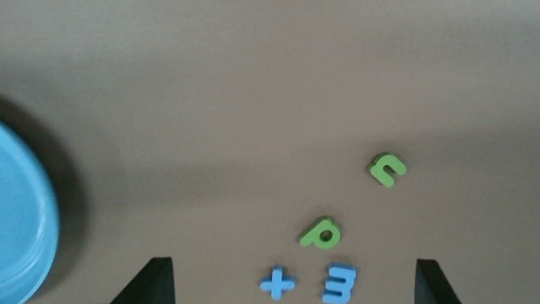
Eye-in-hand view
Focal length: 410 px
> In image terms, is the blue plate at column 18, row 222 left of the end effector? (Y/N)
Y.
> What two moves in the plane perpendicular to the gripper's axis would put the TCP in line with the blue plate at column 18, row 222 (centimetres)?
23.7 centimetres left; 3.1 centimetres down.
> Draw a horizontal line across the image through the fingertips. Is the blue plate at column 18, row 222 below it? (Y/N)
N.
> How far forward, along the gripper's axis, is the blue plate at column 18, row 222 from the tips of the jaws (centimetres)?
Roughly 16.7 centimetres.
